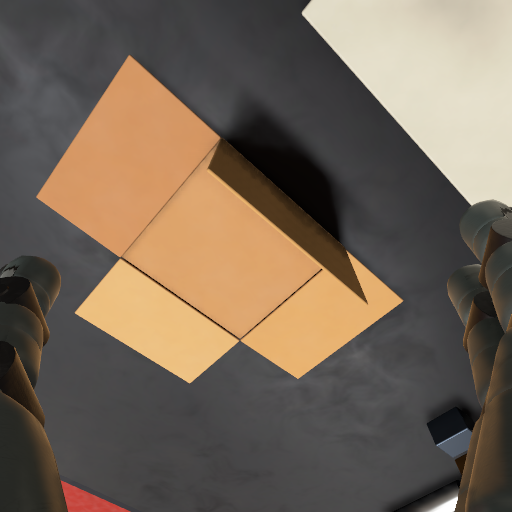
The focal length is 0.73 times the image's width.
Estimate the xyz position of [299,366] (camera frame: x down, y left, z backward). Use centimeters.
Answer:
(14.0, -5.5, -48.3)

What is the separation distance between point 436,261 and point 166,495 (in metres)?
0.567

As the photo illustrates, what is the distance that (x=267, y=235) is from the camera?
0.395 metres

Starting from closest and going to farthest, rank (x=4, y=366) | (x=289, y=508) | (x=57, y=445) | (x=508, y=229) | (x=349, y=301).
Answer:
1. (x=4, y=366)
2. (x=508, y=229)
3. (x=349, y=301)
4. (x=57, y=445)
5. (x=289, y=508)

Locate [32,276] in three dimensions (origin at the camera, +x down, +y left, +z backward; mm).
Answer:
(6, 68, -116)

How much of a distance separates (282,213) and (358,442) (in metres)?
0.415

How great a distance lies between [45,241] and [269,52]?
29.5cm

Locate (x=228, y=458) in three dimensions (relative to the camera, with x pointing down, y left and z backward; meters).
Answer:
(0.310, 0.042, -0.582)

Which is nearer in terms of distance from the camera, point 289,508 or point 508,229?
point 508,229

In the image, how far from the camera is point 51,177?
367 mm

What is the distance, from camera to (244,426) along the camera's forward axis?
21.47 inches

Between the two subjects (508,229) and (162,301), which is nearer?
(508,229)

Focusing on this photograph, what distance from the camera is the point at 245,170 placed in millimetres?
326

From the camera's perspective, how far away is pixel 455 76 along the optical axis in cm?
31.3

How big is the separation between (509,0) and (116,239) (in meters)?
0.396

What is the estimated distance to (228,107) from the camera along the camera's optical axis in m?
0.338

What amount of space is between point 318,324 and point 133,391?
268 mm

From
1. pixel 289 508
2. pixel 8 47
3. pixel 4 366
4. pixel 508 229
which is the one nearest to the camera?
pixel 4 366

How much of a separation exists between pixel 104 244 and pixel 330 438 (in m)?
0.418

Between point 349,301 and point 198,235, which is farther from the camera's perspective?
point 349,301

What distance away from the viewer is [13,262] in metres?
0.123

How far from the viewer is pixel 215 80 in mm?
327

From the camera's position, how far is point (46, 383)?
50.8 cm
